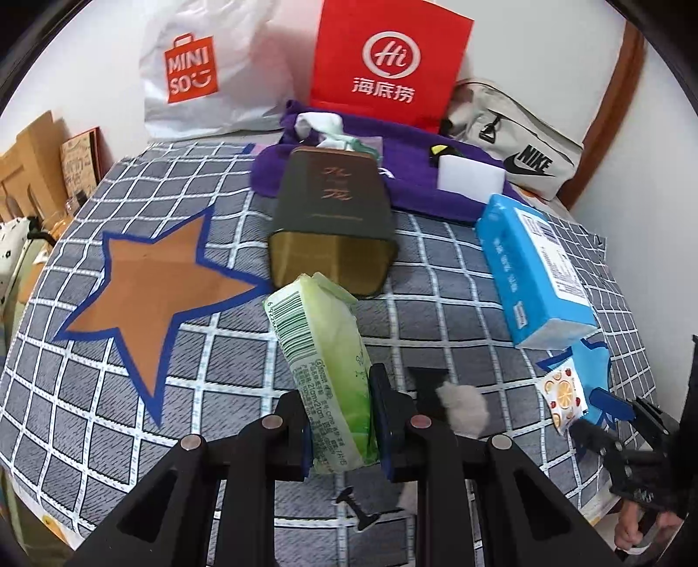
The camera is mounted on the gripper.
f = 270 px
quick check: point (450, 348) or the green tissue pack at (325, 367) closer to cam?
The green tissue pack at (325, 367) is nearer the lens.
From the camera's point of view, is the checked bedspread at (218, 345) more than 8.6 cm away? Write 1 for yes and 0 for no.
1
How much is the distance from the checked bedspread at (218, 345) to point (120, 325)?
Just about 9 cm.
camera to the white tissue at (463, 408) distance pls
About 16 cm.
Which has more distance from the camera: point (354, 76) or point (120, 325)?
Point (354, 76) is more distant.
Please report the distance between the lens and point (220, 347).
The camera is 16 cm from point (220, 347).
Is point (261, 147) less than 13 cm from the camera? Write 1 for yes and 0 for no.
0
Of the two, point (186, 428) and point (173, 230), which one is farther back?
Point (173, 230) is further.
